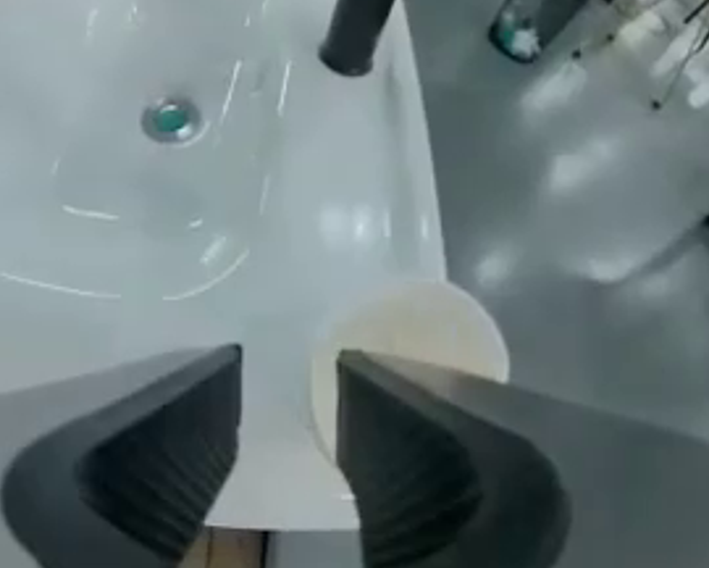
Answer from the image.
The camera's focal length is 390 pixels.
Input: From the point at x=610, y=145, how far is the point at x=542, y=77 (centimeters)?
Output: ~32.4 centimeters.
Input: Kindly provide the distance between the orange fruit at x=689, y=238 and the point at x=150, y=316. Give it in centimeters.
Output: No orange fruit in this image.
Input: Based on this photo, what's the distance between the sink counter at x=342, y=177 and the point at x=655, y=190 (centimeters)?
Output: ~137.7 centimeters.
